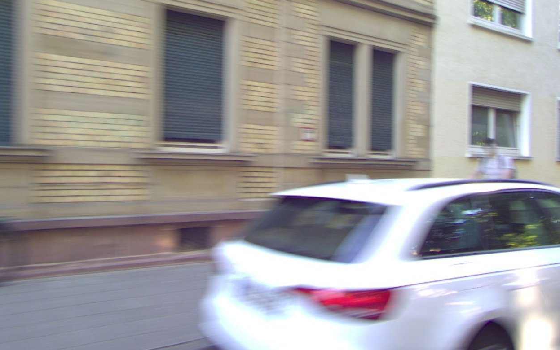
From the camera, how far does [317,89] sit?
23.9 feet

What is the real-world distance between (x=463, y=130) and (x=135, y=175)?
6912 millimetres

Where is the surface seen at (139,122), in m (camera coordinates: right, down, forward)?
(-1.85, -0.67, 5.70)

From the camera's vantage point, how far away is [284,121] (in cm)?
692

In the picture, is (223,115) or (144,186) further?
(223,115)

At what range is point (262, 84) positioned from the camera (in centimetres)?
683

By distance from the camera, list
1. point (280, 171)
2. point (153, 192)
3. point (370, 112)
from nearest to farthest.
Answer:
point (153, 192)
point (280, 171)
point (370, 112)

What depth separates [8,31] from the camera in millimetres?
4904

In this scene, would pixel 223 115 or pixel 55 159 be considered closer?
pixel 55 159

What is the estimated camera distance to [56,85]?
511 cm

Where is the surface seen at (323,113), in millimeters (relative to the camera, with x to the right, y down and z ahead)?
(724, -1007, 7603)

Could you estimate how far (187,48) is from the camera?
6.13 metres

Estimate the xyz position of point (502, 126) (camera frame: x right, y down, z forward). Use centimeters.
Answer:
(525, -112, 1090)

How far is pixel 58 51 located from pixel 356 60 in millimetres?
4932

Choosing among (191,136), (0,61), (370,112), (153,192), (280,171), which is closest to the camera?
(0,61)

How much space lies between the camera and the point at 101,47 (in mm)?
5439

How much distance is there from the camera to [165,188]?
5.89 metres

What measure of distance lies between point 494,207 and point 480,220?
0.98 ft

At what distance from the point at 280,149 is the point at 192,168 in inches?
58.2

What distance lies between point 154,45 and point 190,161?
5.23 feet

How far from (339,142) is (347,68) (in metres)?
1.25

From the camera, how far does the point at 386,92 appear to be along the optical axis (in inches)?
335

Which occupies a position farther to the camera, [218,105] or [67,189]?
[218,105]
